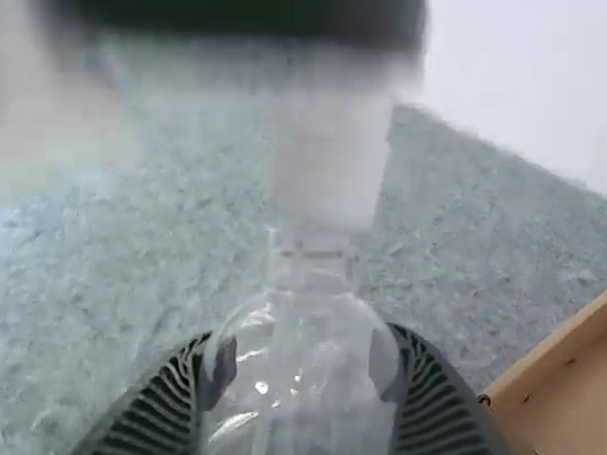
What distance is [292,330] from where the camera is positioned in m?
0.11

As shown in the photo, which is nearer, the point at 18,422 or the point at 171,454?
the point at 171,454

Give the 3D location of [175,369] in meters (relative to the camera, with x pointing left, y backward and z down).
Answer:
(0.025, -0.099, 0.027)

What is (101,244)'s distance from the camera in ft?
1.14

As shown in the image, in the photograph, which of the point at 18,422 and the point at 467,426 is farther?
the point at 18,422

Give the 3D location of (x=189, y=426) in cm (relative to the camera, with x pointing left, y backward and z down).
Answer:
(2.0, -8.9, 3.4)

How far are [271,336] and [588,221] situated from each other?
0.41 m

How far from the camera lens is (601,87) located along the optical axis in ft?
1.38

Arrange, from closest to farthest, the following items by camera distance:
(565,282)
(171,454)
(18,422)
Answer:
(171,454)
(18,422)
(565,282)

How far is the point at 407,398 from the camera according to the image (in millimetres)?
96

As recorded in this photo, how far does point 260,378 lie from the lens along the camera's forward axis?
108mm

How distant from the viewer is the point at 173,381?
96 millimetres

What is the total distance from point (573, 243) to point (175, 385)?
0.41 metres

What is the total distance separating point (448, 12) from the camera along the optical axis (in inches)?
19.07

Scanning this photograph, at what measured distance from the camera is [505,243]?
408 mm

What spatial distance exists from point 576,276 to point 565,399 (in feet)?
0.41
